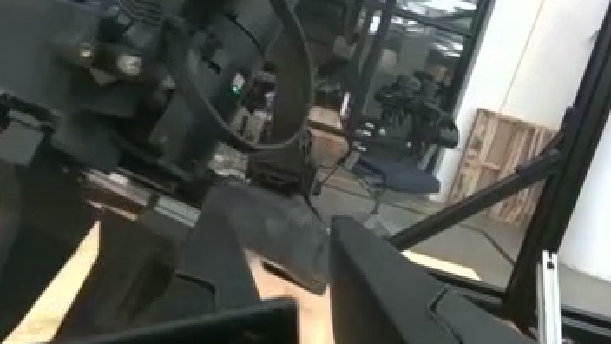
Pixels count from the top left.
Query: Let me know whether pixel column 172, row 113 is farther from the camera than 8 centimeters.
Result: Yes
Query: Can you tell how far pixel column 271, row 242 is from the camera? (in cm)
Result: 17.3 centimeters
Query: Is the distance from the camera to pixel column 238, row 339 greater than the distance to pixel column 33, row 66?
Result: No
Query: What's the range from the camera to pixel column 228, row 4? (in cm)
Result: 22.0 centimeters
